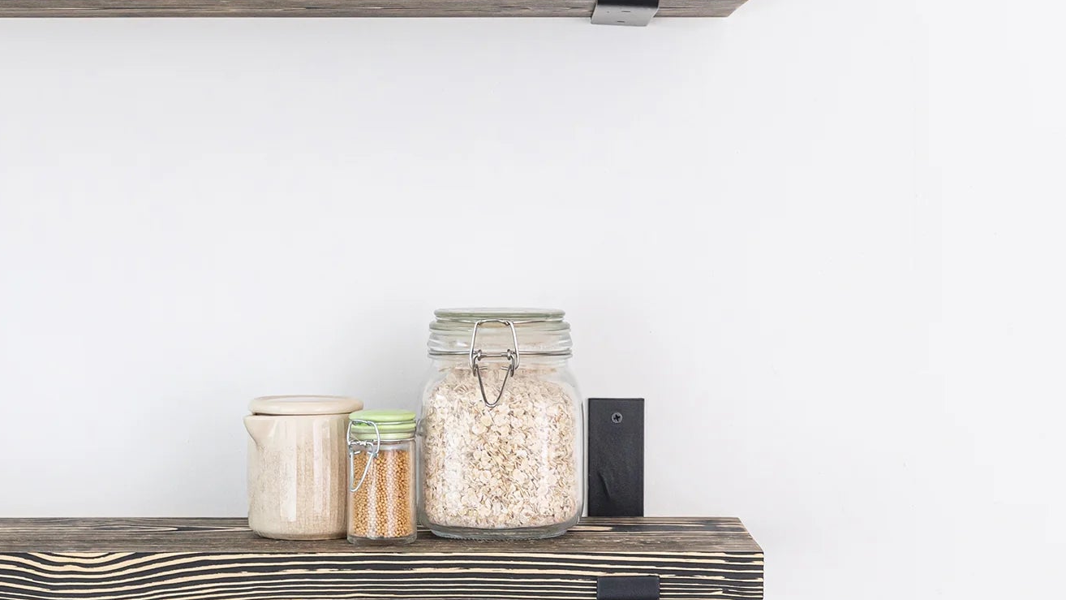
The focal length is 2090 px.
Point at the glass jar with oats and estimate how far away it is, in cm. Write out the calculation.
Position in the image: (500, 425)
Edge pixels: (497, 308), (500, 537)
Size in pixels = sqrt((500 - 497)^2 + (537 - 308)^2) = 229 px
True size ≈ 16.0 cm
Distance = focal length * true size / size in pixels = 2090 * 16.0 / 229 = 146.0 cm
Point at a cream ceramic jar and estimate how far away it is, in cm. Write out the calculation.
Position in the image: (298, 466)
Edge pixels: (294, 539), (302, 397)
Size in pixels = sqrt((302 - 294)^2 + (539 - 397)^2) = 142 px
True size ≈ 10.0 cm
Distance = focal length * true size / size in pixels = 2090 * 10.0 / 142 = 147.2 cm
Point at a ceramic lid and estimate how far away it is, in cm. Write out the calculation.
Position in the image: (304, 405)
Edge pixels: (251, 405), (363, 403)
Size in pixels = sqrt((363 - 251)^2 + (405 - 403)^2) = 112 px
True size ≈ 8.0 cm
Distance = focal length * true size / size in pixels = 2090 * 8.0 / 112 = 149.3 cm
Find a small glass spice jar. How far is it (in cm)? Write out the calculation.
Position in the image: (382, 476)
Edge pixels: (382, 409), (382, 543)
Size in pixels = 543 - 409 = 134 px
True size ≈ 9.3 cm
Distance = focal length * true size / size in pixels = 2090 * 9.3 / 134 = 145.1 cm
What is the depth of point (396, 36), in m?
1.602
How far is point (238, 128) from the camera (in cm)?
159.9
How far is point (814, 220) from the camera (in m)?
1.598
